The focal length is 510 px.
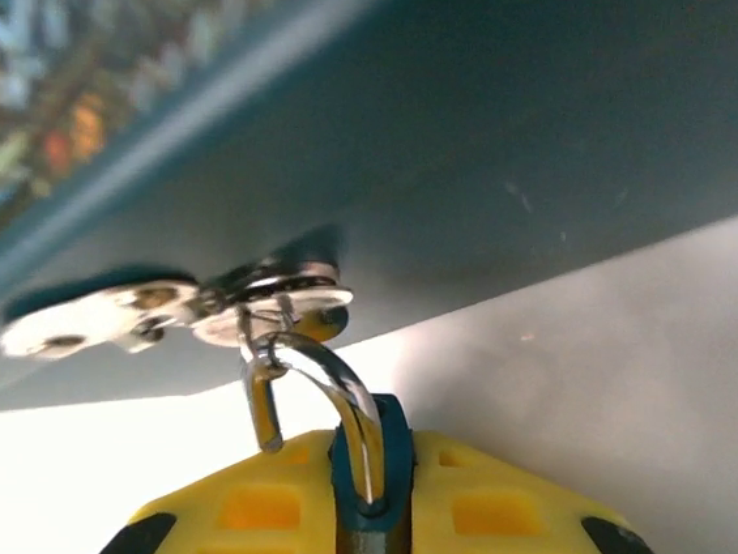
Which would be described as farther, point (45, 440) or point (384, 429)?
point (45, 440)

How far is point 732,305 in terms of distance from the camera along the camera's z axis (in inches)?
2.97

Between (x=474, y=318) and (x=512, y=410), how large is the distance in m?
0.02

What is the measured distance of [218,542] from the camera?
59mm

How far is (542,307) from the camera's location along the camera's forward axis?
0.09 meters

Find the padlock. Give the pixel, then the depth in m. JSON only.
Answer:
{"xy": [370, 448], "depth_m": 0.066}

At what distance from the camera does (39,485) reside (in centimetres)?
19.7

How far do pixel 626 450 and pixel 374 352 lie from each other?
0.165 feet

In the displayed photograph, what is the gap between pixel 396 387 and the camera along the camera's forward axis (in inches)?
4.14

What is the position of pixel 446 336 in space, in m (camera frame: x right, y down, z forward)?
(0.015, 0.012, 0.101)

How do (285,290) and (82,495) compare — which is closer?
(285,290)

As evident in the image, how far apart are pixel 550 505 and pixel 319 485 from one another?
3.1 cm

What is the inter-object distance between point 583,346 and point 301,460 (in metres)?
0.05

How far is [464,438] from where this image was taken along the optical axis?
3.75 inches

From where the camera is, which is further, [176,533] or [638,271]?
[638,271]

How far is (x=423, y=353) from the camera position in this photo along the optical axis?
103 millimetres

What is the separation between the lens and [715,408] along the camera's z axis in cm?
7.4

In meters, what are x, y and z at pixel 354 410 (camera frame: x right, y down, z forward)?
(-0.002, 0.017, 0.065)
